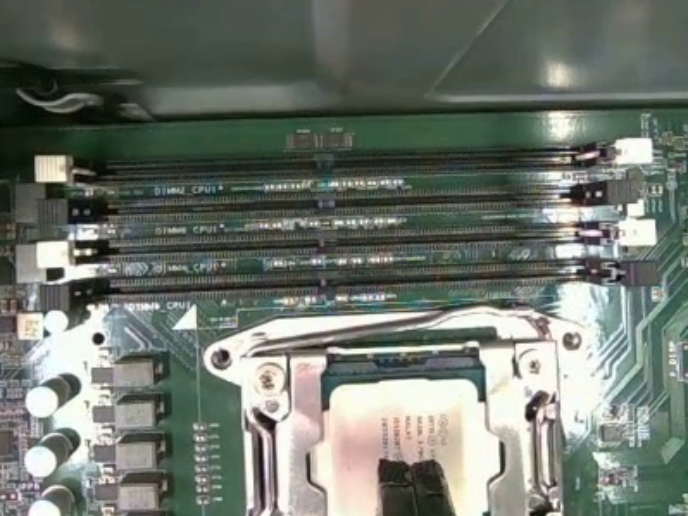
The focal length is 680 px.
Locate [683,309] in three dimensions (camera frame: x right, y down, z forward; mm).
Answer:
(94, 14, 187)

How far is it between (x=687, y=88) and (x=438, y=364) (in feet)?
0.308

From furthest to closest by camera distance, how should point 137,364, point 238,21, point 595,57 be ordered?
point 137,364
point 595,57
point 238,21

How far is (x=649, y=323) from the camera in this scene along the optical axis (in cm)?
18.7

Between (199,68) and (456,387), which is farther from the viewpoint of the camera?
(456,387)

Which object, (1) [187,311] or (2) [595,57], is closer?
(2) [595,57]

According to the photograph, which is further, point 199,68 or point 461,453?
point 461,453

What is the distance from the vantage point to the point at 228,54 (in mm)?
133

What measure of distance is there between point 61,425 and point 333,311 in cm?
7.7

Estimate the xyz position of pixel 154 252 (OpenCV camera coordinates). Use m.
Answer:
(-0.049, -0.002, 0.180)

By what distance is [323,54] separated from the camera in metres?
0.131

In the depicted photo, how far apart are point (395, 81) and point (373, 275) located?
5.3cm

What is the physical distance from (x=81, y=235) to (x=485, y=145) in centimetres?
10.7

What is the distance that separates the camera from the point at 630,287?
16.9 cm

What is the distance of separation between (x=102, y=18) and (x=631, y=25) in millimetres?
88

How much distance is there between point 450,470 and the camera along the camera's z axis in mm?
180

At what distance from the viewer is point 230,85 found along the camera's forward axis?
0.161 meters

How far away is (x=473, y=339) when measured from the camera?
0.595 ft

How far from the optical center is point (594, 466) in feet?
0.617

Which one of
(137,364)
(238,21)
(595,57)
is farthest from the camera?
(137,364)

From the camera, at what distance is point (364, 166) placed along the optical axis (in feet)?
0.593

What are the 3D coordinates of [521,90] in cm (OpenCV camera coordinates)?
(4.4, -4.2, 16.7)

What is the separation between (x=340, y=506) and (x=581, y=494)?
0.066 m
